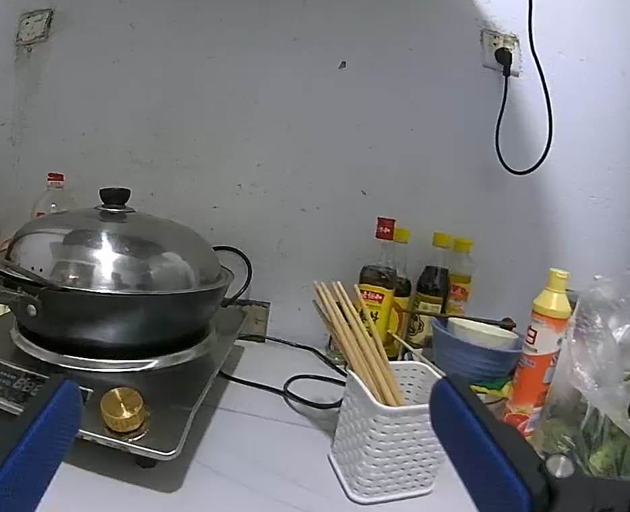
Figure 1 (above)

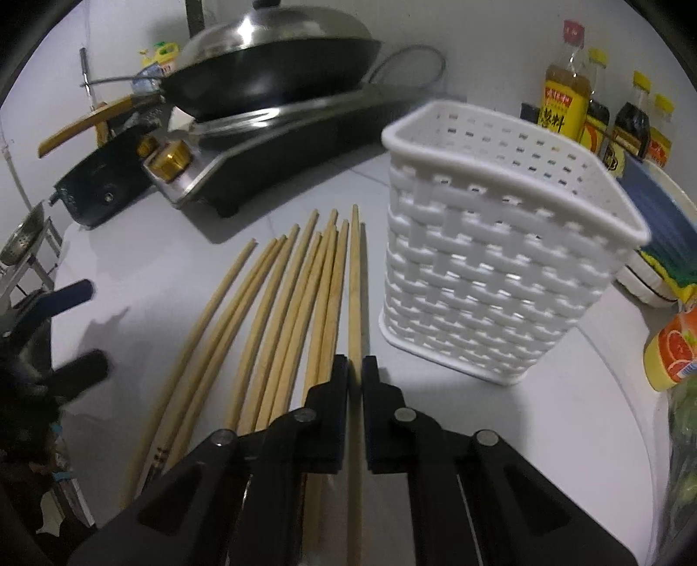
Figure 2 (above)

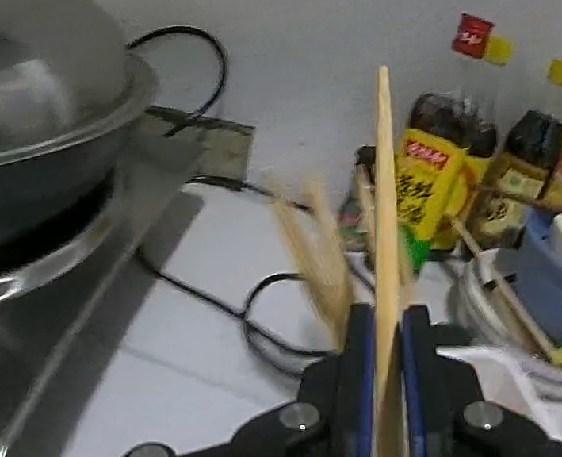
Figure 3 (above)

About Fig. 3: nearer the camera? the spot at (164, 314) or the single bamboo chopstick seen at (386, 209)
The nearer one is the single bamboo chopstick seen at (386, 209).

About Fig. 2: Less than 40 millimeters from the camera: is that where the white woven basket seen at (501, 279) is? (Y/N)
N

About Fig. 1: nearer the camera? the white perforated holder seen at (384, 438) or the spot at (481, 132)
The closer one is the white perforated holder seen at (384, 438).

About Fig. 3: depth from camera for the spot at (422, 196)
418 millimeters or so.

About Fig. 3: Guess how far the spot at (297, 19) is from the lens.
478 millimeters, roughly.

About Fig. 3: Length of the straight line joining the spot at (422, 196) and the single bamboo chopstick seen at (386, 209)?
It's about 282 millimeters.

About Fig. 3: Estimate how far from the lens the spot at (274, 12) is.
The camera is 477 millimeters from the spot at (274, 12).

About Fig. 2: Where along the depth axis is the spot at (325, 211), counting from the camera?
Depth: 247 millimeters.

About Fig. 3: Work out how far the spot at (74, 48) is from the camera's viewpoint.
265 millimeters or so.

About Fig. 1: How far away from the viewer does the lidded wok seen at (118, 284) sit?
It's about 393 millimeters away.

